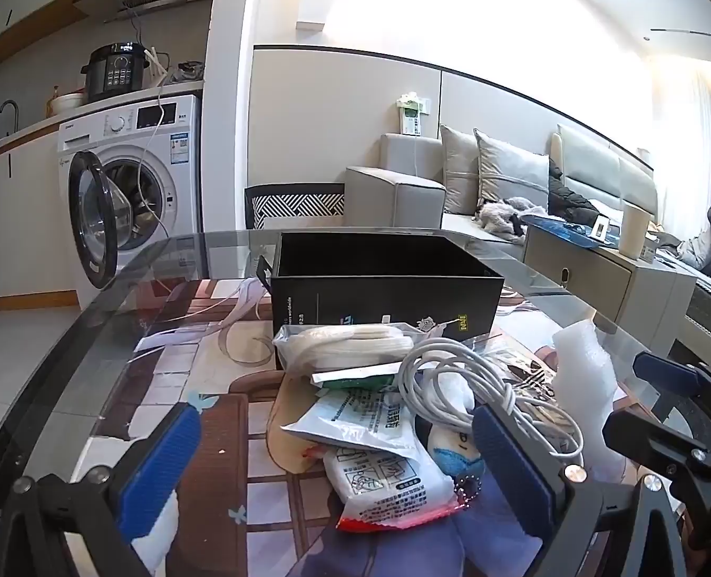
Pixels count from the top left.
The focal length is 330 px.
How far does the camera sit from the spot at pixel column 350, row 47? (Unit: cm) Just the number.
141.0

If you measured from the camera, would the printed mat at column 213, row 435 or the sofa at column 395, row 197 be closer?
printed mat

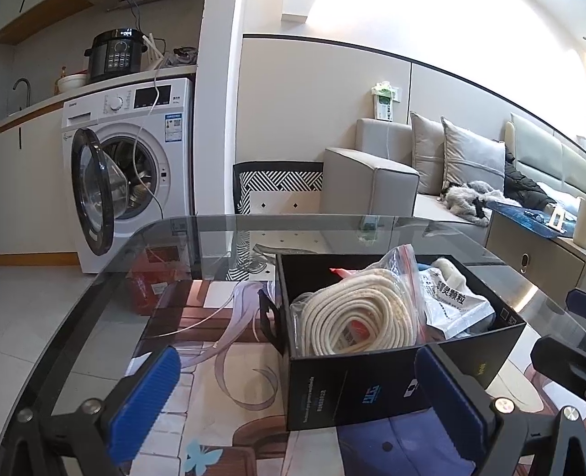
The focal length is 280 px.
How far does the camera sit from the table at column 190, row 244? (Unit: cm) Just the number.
43.7

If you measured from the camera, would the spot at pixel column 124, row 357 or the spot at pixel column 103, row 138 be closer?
spot at pixel column 124, row 357

